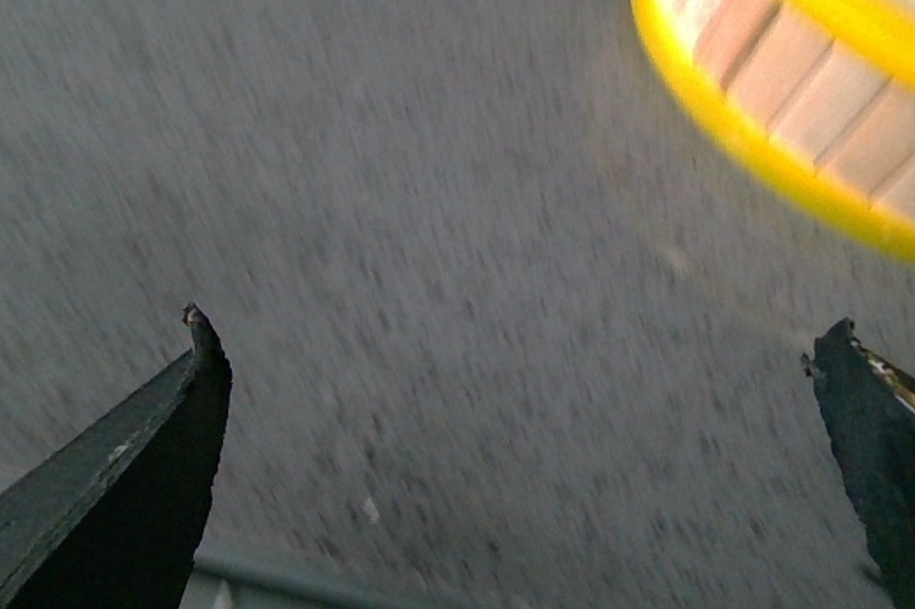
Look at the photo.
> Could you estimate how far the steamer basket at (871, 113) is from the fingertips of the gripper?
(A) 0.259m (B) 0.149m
B
